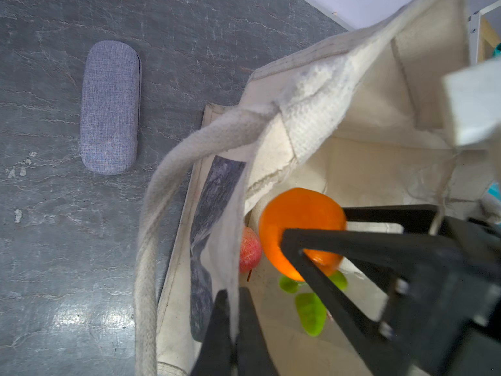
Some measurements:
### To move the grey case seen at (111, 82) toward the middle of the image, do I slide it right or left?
right

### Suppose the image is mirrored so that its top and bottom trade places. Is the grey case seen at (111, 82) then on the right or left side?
left

